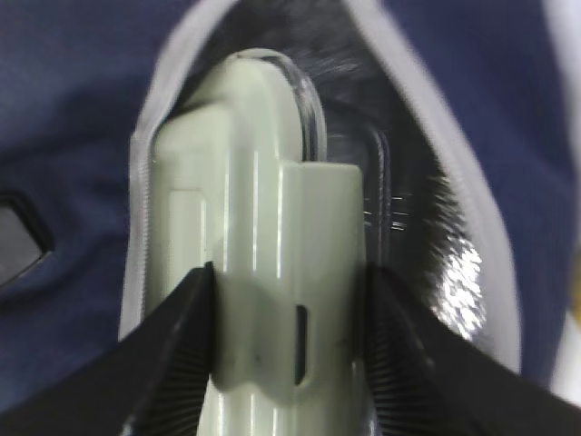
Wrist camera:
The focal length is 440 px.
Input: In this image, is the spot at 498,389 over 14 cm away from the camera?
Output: Nope
